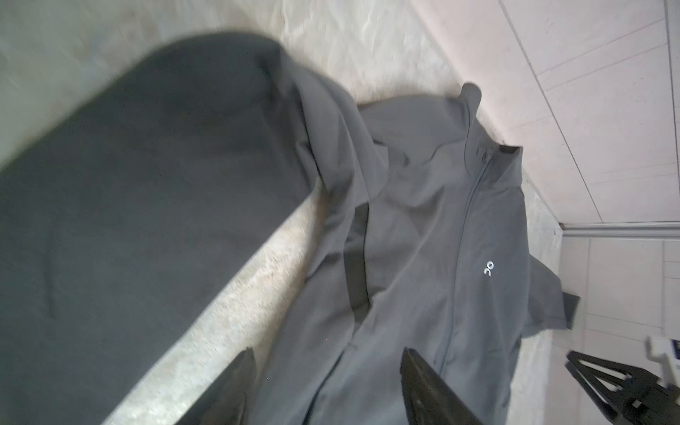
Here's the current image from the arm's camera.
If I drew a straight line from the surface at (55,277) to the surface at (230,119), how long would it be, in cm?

14.0

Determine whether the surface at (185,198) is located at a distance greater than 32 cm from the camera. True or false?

False

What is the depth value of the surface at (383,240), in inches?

10.0

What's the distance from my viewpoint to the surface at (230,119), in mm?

184

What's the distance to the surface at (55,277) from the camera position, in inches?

5.3

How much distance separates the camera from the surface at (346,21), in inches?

10.2

